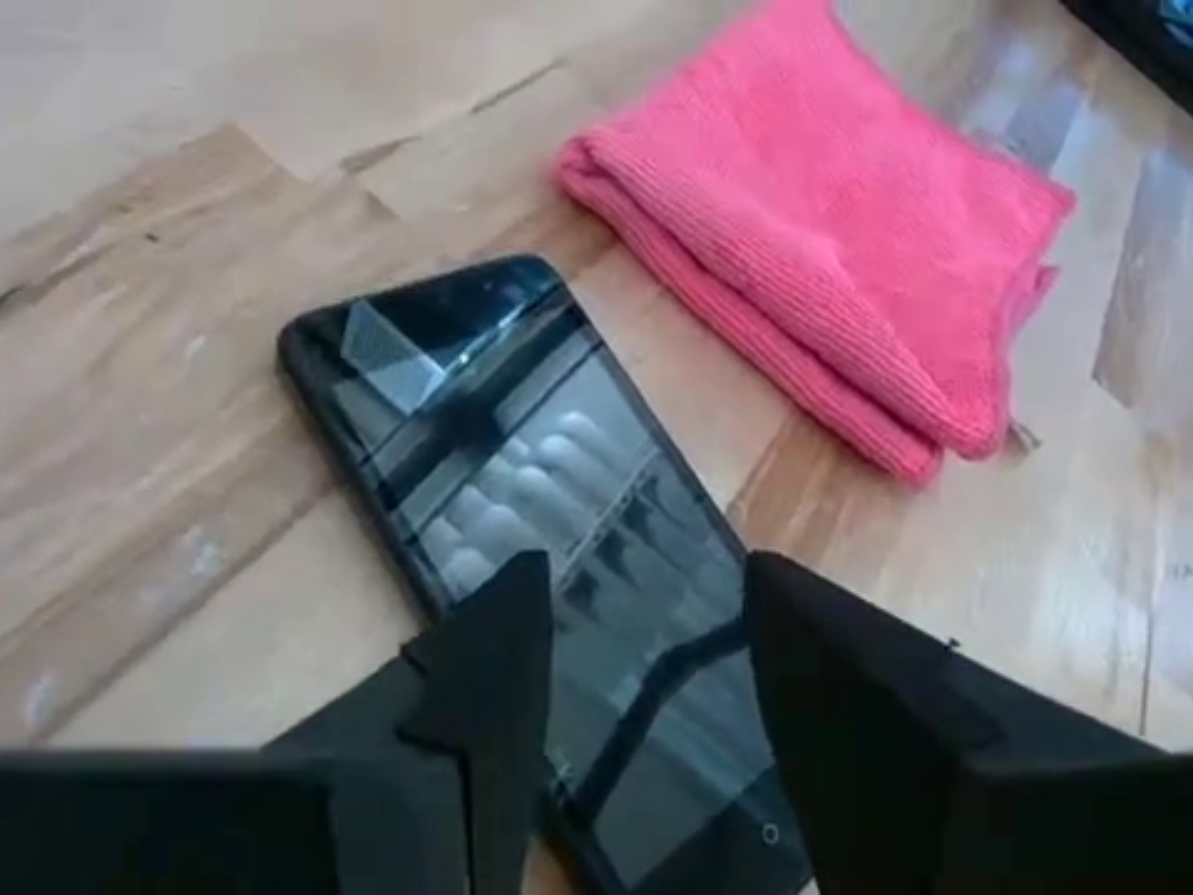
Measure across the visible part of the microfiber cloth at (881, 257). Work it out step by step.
Real size: about 14.1 cm
Opposite edges: (663, 84), (1004, 354)
Apparent size = sqrt((1004 - 663)^2 + (354 - 84)^2) = 435 px
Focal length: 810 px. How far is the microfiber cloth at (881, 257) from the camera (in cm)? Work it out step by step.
Depth = focal length * real size / apparent size = 810 * 14.1 / 435 = 26.3 cm
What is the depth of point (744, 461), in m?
0.23
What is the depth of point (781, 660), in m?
0.09
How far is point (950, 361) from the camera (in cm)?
24.3
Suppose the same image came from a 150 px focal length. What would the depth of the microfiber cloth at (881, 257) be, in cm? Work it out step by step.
Depth = focal length * real size / apparent size = 150 * 14.1 / 435 = 4.9 cm
